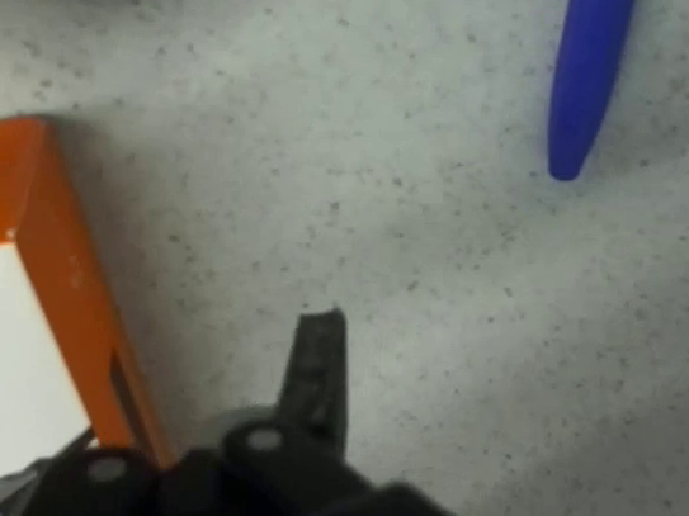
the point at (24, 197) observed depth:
168 millimeters.
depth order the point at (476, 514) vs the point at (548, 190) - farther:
The point at (476, 514).
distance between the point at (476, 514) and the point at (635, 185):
127 millimeters.
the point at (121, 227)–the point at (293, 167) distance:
41 millimeters.
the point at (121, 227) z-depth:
212 millimeters.
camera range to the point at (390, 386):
255 millimeters.
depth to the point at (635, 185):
222 millimeters.
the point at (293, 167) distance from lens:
207 millimeters.
